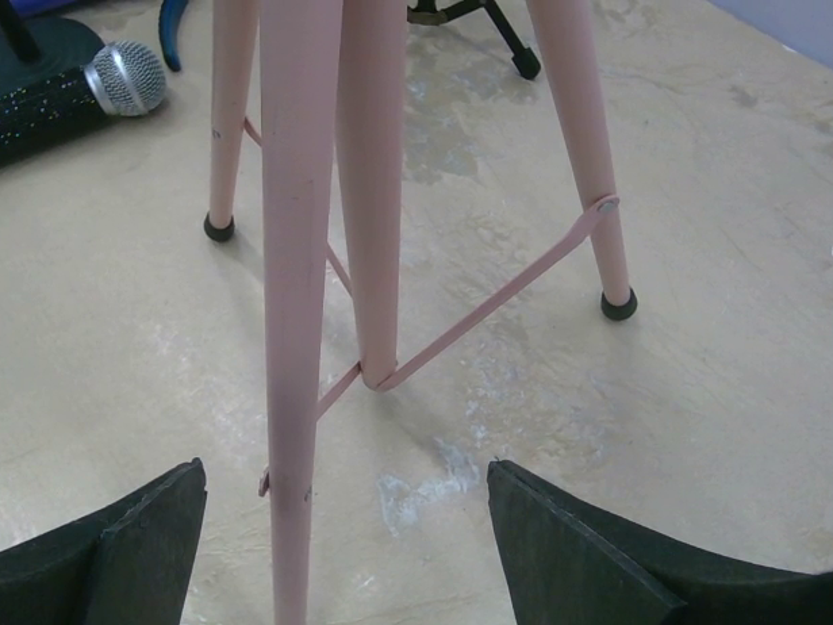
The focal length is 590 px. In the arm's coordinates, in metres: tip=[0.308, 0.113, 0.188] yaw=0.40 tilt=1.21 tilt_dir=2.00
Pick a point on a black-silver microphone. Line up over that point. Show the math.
Black-silver microphone: at (4, 129)
Going straight down, the gripper lands at: (366, 559)
Offset right in the picture ≈ -0.247 m
Offset up in the picture ≈ 0.278 m
Picture right, in the arm's axes = (cos(yaw), sin(yaw)) = (cos(0.40), sin(0.40)) = (0.921, 0.389)
Picture up, in the arm's axes = (-sin(yaw), cos(yaw)) = (-0.389, 0.921)
Move = offset right × picture right + offset up × picture up = -0.247 × (0.921, 0.389) + 0.278 × (-0.389, 0.921) = (-0.336, 0.160) m
Goal = tip + move = (0.308, 0.113) + (-0.336, 0.160) = (-0.028, 0.273) m
Length of the move = √((-0.336)² + 0.160²) = 0.372 m
Lined up before the move (within 0.02 m)? 0.372 ≥ 0.02, so no
